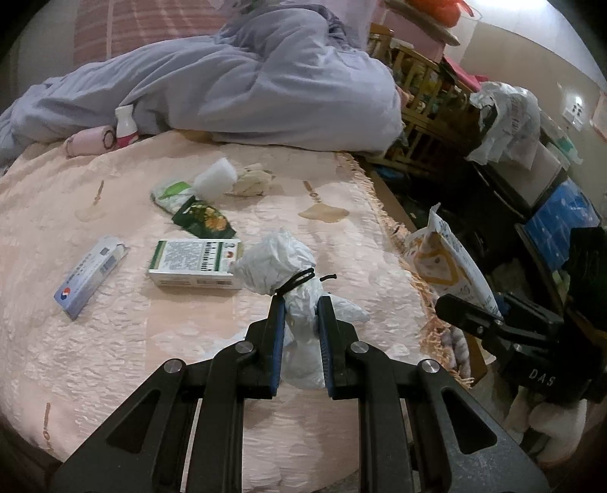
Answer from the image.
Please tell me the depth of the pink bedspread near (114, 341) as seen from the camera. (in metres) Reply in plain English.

From the viewpoint of this photo, the pink bedspread near (114, 341) is 0.17 m away.

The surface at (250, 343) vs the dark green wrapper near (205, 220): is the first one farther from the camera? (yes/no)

No.

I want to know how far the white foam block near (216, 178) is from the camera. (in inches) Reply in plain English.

The range from the camera to the white foam block near (216, 178) is 11 in.

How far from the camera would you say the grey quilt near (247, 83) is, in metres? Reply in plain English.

Looking through the camera, the grey quilt near (247, 83) is about 0.30 m away.

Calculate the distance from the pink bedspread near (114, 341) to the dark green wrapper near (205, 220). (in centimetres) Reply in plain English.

Going straight from the pink bedspread near (114, 341) to the dark green wrapper near (205, 220) covers 19 cm.

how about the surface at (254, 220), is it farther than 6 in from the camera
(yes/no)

Yes.

